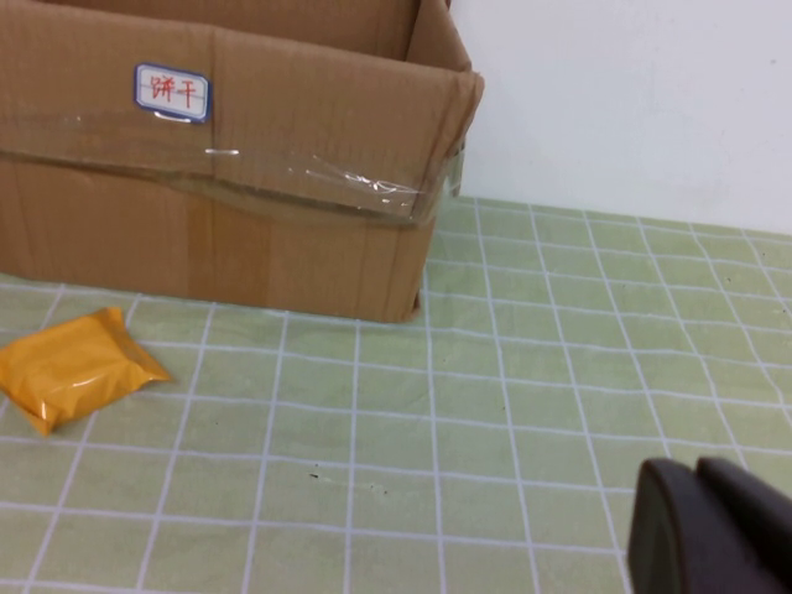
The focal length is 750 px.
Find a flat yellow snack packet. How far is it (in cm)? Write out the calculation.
Pixel: (71, 365)
Endpoints: (59, 324), (97, 410)
Span in pixels = sqrt((97 - 59)^2 + (410 - 324)^2) = 94 px
True span: about 5.6 cm
Depth = focal length * true span / span in pixels = 750 * 5.6 / 94 = 44.7 cm
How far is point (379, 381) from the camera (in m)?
0.482
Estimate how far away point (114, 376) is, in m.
0.429
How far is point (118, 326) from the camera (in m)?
0.462
